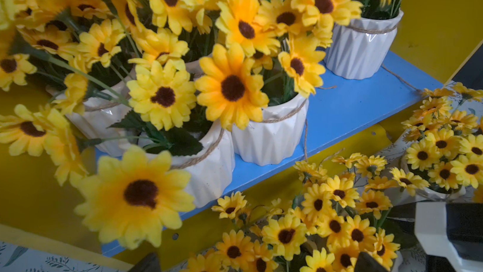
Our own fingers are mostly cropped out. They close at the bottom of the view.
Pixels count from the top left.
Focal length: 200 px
### gripper to the blue board at (346, 109): go left or go right?
A) left
B) right
B

### pointing at the sunflower pot at (265, 143): required horizontal and vertical move
9mm right, 5mm up

### Along the gripper's forward direction, how far do the fingertips have left to the blue board at (346, 109)?
A) 214mm
B) 140mm
A

### Tell me how much farther the gripper must advance to line up with the sunflower pot at (265, 143).
A) 245mm
B) 52mm
C) 24mm
D) 112mm
D

